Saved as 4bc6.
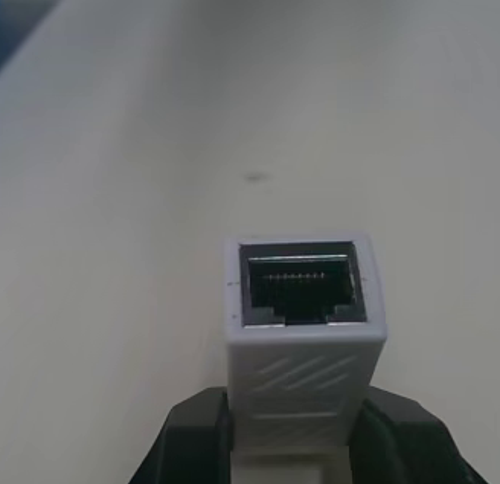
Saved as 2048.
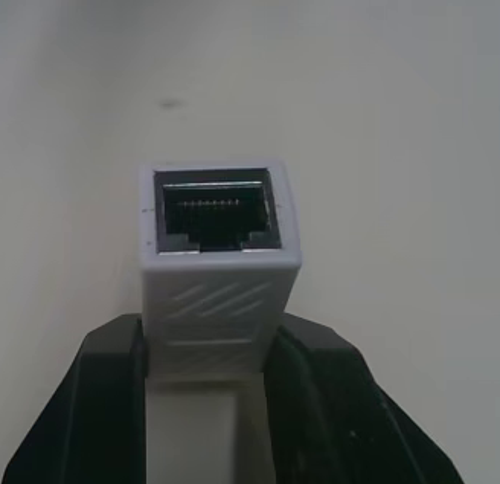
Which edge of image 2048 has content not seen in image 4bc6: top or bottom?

bottom

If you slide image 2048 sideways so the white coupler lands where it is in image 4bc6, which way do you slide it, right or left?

right

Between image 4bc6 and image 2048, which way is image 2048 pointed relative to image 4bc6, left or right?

right

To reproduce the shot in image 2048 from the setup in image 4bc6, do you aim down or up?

down

